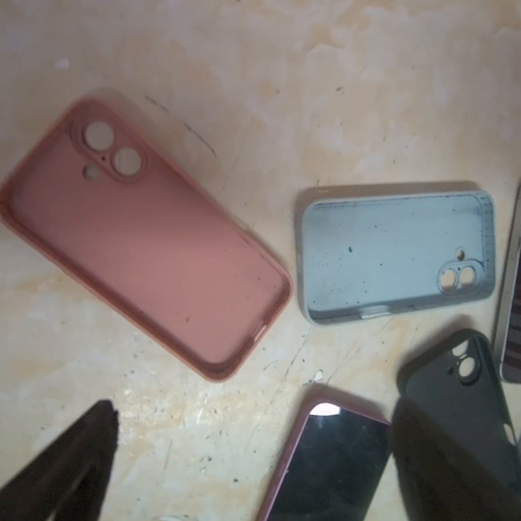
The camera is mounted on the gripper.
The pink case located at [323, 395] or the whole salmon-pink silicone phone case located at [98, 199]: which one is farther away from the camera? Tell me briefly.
It would be the pink case.

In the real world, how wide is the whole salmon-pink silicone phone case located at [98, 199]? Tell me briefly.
It measures about 7.8cm.

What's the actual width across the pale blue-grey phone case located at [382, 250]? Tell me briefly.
Around 7.6cm across.

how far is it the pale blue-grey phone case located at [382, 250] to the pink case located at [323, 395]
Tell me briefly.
9.8cm or so.

